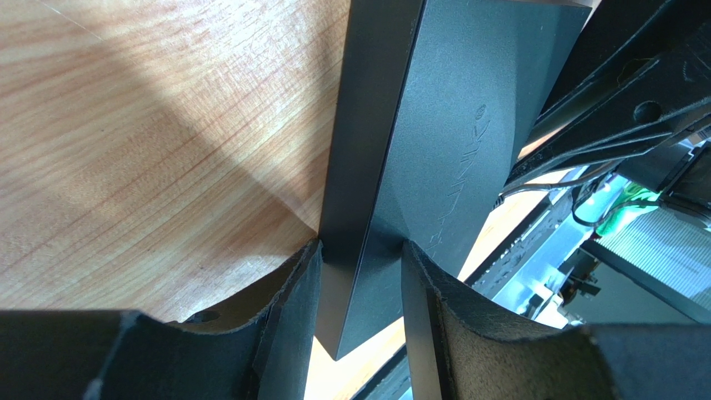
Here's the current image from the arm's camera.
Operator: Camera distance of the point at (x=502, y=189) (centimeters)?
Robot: 19.7
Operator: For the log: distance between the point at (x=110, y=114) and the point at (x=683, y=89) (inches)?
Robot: 6.7
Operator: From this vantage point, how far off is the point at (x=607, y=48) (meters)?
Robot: 0.139
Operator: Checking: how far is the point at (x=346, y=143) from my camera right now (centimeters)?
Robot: 11.6
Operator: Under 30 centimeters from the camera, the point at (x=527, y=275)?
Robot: No
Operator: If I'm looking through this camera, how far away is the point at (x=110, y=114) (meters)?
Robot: 0.075
